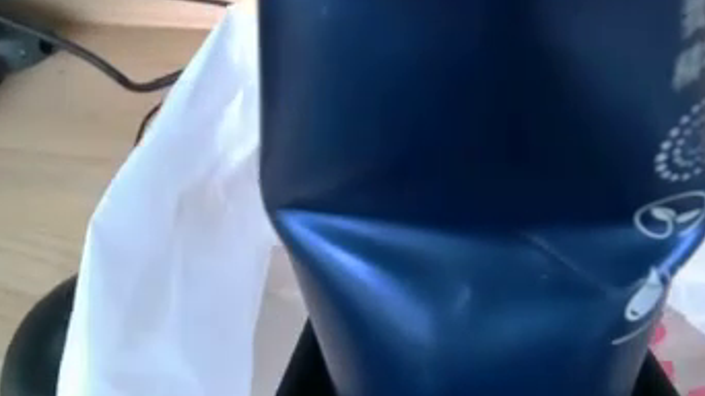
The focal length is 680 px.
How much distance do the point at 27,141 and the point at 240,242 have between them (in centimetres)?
24.3

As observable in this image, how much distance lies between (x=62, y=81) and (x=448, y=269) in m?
0.476

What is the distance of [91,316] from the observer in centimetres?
17.5

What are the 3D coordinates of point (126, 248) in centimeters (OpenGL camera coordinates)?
(-6.1, -1.4, -18.9)

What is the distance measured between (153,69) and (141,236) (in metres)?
0.299

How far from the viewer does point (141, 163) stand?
0.649 feet

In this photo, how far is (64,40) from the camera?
49.1 cm

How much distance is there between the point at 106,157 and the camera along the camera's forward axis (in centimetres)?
40.3

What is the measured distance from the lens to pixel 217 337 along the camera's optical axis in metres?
0.230

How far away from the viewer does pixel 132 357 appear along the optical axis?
184 millimetres

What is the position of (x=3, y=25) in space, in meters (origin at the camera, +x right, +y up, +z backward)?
(-0.244, 0.119, -0.504)

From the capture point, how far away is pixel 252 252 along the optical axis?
0.256 meters

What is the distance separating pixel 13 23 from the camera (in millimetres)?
503

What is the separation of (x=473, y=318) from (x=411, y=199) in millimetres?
11

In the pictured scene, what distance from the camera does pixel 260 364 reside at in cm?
25.2

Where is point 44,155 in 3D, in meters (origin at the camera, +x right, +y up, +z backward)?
(-0.179, 0.024, -0.413)

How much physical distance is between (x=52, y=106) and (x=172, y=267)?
29.3cm
